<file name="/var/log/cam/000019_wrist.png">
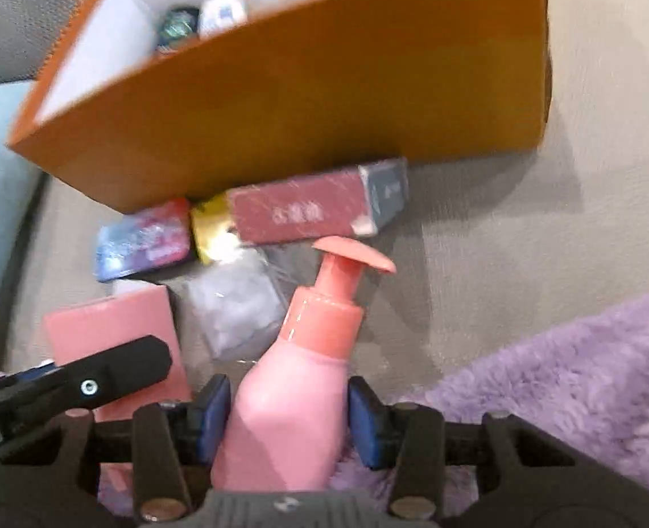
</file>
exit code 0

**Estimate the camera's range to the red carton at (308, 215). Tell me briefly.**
Estimated at 14.5 cm.

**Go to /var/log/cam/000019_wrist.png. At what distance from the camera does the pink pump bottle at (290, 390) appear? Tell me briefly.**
Depth: 11.8 cm.

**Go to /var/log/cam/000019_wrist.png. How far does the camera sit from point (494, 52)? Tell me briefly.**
13.4 cm from the camera.

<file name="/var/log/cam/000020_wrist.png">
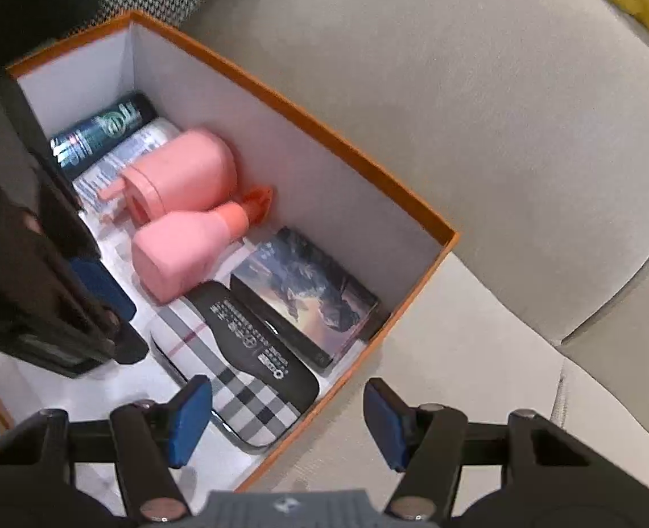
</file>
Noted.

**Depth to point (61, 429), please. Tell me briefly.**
Roughly 6.9 cm.

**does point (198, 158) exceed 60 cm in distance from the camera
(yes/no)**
No

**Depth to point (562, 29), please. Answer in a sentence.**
It's about 21.3 cm away.

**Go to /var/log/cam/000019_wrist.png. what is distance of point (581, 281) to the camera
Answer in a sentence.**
That's 15.9 cm.

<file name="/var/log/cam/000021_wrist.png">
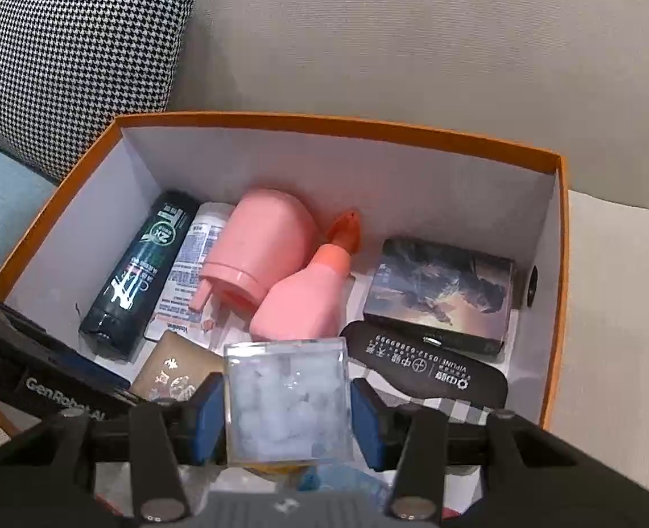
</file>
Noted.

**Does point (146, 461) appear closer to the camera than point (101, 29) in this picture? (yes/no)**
Yes

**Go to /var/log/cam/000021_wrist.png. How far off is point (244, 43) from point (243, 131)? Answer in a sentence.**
They're about 14.9 cm apart.

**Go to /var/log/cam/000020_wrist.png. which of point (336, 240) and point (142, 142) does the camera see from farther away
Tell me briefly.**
point (142, 142)

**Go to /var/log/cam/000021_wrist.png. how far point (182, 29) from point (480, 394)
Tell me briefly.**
roughly 37.4 cm

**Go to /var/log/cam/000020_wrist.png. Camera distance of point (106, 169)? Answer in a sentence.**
It's about 29.1 cm away.

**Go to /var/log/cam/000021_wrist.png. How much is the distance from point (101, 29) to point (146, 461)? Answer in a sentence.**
My estimate is 37.8 cm.

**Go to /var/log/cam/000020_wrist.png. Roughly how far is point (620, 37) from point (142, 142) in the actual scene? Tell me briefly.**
Around 35.3 cm, point to point.

